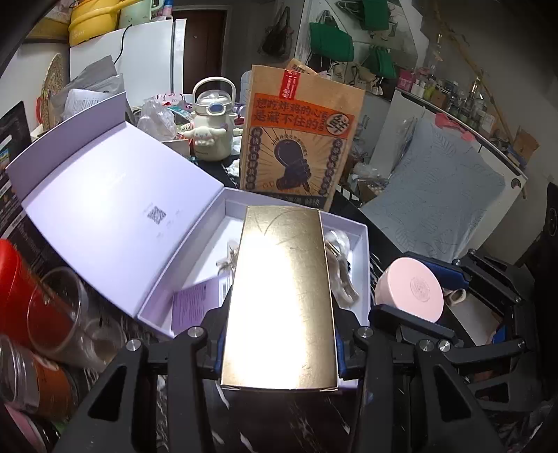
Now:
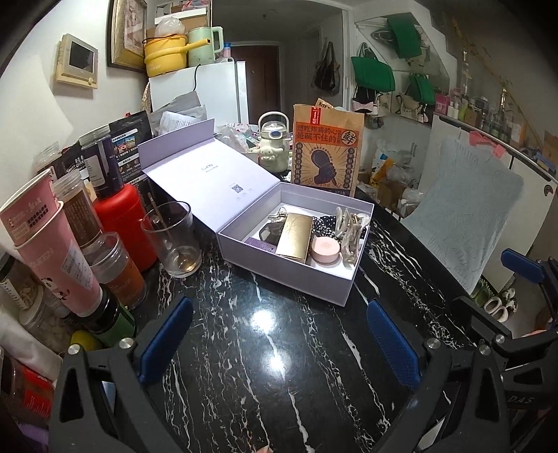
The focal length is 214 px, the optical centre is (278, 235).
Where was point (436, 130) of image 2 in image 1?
[396, 106]
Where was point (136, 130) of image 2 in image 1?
[10, 137]
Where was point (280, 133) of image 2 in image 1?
[222, 107]
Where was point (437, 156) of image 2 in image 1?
[394, 133]
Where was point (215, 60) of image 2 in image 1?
[150, 19]
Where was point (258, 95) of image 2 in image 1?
[198, 61]
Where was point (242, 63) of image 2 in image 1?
[183, 20]
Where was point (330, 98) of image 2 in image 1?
[278, 64]
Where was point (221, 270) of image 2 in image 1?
hidden
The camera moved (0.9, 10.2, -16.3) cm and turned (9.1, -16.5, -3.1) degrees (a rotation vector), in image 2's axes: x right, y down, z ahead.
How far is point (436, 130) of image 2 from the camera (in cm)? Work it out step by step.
In image 1: (396, 106)
Lens distortion: too large to triangulate
Estimated depth ≈ 122.0 cm
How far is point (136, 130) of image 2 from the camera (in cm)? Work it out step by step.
In image 1: (10, 137)
Lens distortion: too large to triangulate
Estimated depth ≈ 33.4 cm
